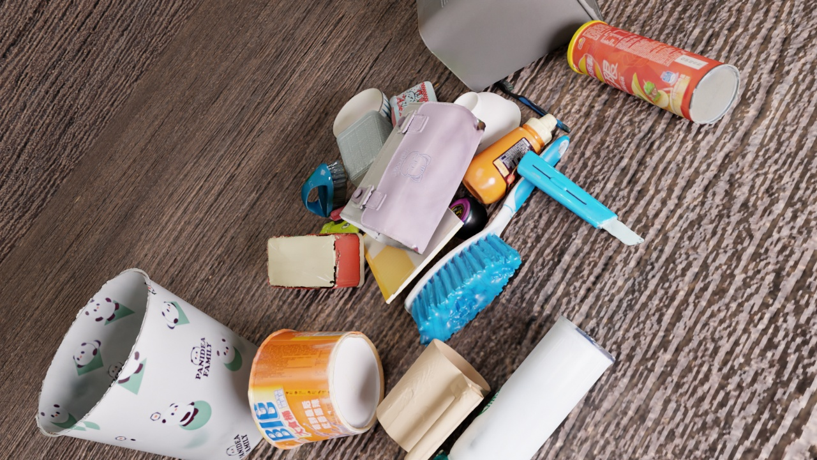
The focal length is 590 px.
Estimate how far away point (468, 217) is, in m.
0.78
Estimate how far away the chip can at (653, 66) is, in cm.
71.4
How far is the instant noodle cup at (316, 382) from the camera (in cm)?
72.9
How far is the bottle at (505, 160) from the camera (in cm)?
79.1
